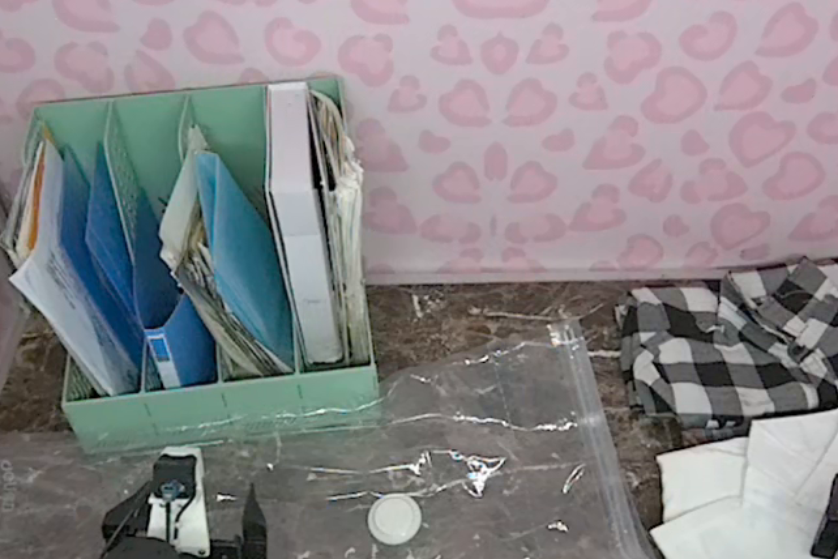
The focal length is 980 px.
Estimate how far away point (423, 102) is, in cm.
109.2
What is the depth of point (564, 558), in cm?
97.9
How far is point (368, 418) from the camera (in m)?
1.059
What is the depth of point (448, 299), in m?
1.223
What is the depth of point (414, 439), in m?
1.080
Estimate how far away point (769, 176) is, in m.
1.164
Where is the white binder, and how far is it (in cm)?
(294, 170), 96.5 cm
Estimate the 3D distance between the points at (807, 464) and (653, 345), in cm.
22.2
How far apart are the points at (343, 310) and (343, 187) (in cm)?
14.8
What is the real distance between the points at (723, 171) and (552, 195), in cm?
20.4
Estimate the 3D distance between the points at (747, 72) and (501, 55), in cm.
26.8
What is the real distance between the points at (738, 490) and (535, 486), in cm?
21.0
